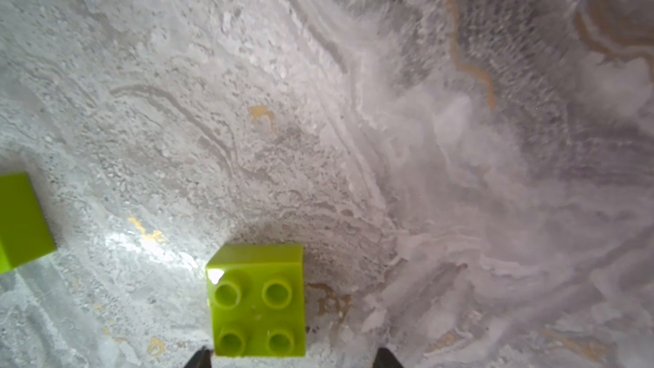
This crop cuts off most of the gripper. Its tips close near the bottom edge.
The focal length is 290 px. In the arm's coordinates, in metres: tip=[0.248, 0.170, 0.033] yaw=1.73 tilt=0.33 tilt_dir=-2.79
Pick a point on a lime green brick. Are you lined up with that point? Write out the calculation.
Lime green brick: at (256, 302)
Spot straight below the gripper: (289, 362)
Offset right in the image ≈ -0.011 m
Offset up in the image ≈ 0.020 m
Image right, in the arm's axes = (cos(yaw), sin(yaw)) = (cos(1.73), sin(1.73)) = (-0.159, 0.987)
Image up, in the arm's axes = (-sin(yaw), cos(yaw)) = (-0.987, -0.159)
Move = offset right · image right + offset up · image up = -0.011 · (-0.159, 0.987) + 0.020 · (-0.987, -0.159) = (-0.018, -0.014) m
Target = tip + move = (0.248, 0.170) + (-0.018, -0.014) = (0.230, 0.156) m
Distance to move = √((-0.018)² + (-0.014)²) = 0.023 m
Lined up (within 0.02 m)? 0.023 ≥ 0.02, so no
